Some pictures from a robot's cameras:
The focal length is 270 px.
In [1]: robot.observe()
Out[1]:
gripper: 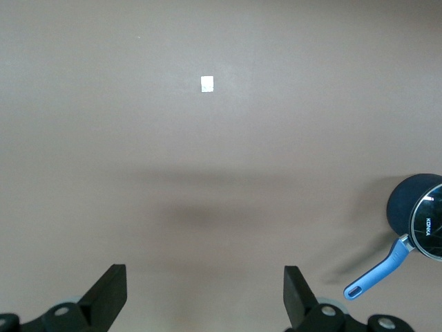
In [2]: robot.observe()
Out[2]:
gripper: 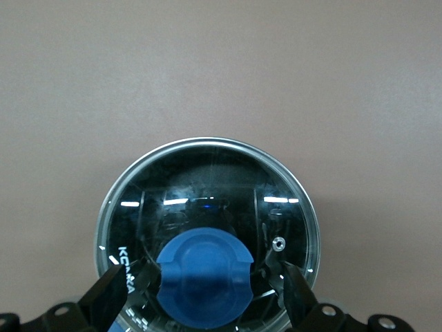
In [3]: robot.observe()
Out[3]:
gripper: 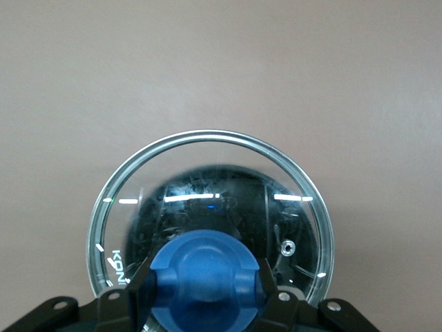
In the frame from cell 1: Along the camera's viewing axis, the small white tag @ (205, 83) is 54 centimeters out.
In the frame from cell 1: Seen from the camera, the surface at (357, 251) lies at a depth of 62 centimeters.
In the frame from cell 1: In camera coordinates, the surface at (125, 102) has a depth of 55 centimeters.
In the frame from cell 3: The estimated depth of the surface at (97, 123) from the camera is 31 centimeters.
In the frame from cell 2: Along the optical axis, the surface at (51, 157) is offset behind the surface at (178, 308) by 13 centimeters.
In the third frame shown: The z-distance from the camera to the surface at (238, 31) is 31 centimeters.
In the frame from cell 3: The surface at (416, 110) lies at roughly 31 centimeters from the camera.
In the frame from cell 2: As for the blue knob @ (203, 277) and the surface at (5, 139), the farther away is the surface at (5, 139).
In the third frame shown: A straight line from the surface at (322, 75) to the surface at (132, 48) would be 22 centimeters long.
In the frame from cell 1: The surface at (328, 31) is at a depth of 53 centimeters.
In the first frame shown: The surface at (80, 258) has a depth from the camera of 61 centimeters.
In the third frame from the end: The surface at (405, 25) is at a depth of 53 centimeters.
